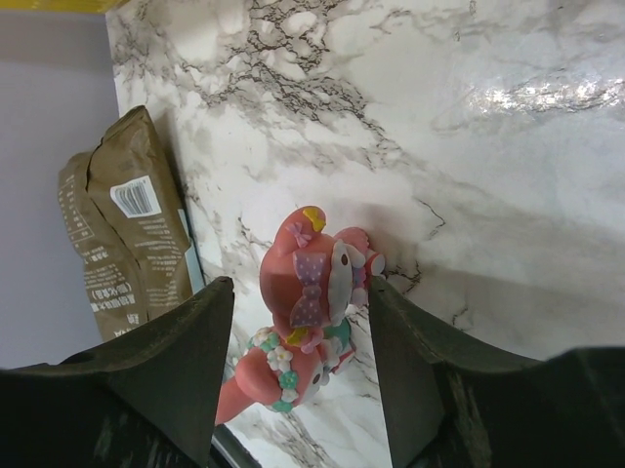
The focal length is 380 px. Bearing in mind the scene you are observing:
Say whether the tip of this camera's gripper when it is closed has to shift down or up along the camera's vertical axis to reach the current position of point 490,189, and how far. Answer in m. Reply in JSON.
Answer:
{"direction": "up", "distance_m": 0.036}

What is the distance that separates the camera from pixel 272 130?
0.738ft

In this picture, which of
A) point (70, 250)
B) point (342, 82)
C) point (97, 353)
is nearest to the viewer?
point (97, 353)

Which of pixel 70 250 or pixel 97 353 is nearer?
pixel 97 353

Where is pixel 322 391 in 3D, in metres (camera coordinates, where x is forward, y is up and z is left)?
(0.240, -0.098, -0.005)

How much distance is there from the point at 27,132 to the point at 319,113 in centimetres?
37.4

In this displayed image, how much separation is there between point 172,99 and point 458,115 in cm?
25.6

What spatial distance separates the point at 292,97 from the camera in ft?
0.676

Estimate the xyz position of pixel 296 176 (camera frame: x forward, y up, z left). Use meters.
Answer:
(0.217, 0.033, 0.011)

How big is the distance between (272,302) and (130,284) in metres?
0.298

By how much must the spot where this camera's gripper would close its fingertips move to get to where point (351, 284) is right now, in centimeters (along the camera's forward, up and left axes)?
(0.8, 0.0, -2.1)

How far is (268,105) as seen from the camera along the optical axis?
8.81 inches

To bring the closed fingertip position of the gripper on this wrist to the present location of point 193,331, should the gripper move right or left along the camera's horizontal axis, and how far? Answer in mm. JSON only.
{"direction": "left", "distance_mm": 26}

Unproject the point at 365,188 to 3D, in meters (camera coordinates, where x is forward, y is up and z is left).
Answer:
(0.181, 0.022, -0.024)

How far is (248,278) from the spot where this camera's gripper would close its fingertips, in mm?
139

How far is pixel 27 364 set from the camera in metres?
0.451

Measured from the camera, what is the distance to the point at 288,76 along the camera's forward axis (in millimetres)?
205

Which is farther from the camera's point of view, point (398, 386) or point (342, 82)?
point (342, 82)

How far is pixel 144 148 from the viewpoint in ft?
1.025

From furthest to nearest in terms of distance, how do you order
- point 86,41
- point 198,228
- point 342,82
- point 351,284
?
point 86,41, point 198,228, point 342,82, point 351,284

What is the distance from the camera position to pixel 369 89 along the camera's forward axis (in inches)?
6.60

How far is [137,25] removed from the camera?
0.342 m

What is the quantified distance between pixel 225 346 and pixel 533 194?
0.385 ft

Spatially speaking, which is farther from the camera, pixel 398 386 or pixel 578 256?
pixel 578 256

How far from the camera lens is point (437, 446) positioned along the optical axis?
68 mm

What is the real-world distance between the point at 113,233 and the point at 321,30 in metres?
0.286

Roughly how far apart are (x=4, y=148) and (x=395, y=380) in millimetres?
469
